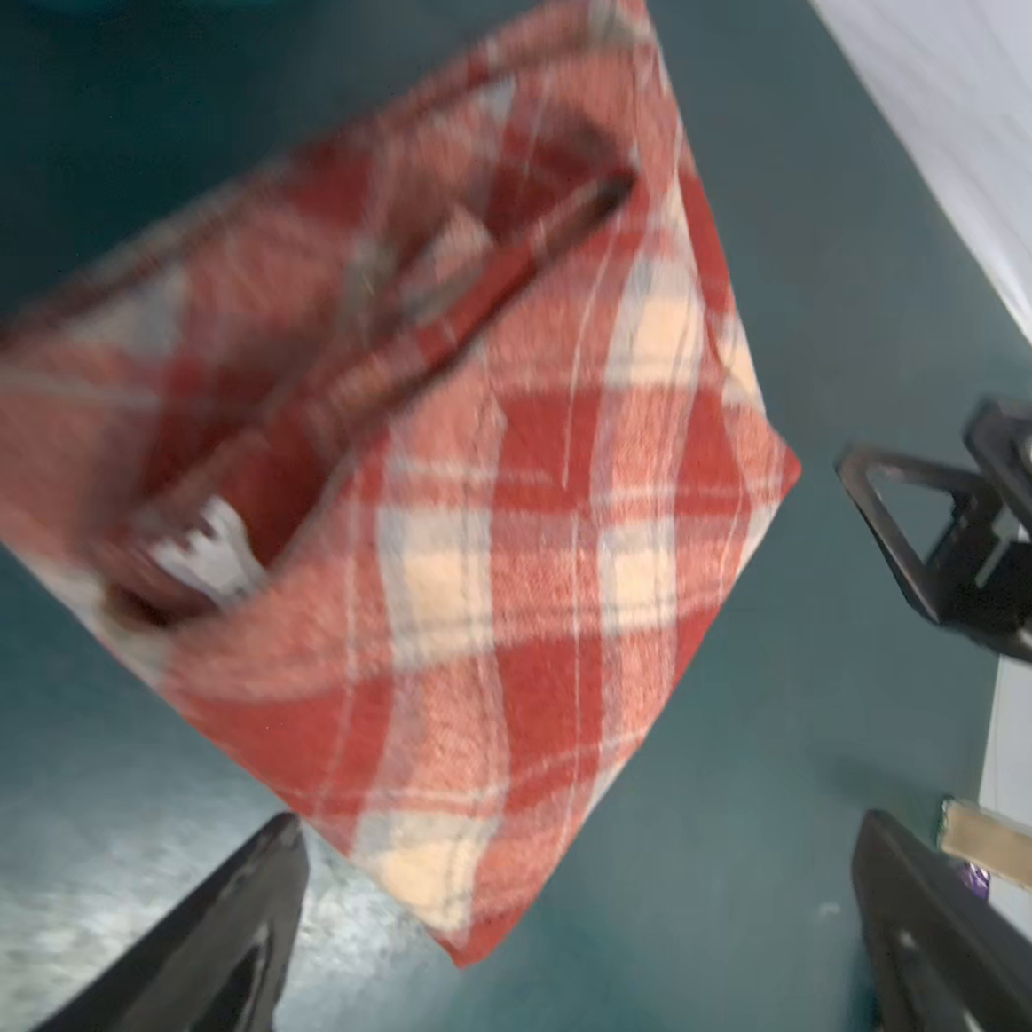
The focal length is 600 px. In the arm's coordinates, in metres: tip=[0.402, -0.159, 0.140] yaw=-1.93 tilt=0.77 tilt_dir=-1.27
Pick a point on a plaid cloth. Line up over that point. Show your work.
Plaid cloth: at (376, 449)
Where the gripper would land: (415, 738)
Error right in the image ≈ -0.009 m
Error up in the image ≈ 0.064 m
Image right, in the arm's axes = (cos(yaw), sin(yaw)) = (cos(-1.93), sin(-1.93)) = (-0.352, -0.936)
Image up, in the arm's axes = (-sin(yaw), cos(yaw)) = (0.936, -0.352)
Move = error right · image right + error up · image up = -0.009 · (-0.352, -0.936) + 0.064 · (0.936, -0.352) = (0.063, -0.014) m
New position = tip + move = (0.402, -0.159) + (0.063, -0.014) = (0.465, -0.173) m
Distance to move = √(0.063² + (-0.014)²) = 0.065 m
Already lined up (within 0.02 m)? 0.065 ≥ 0.02, so no
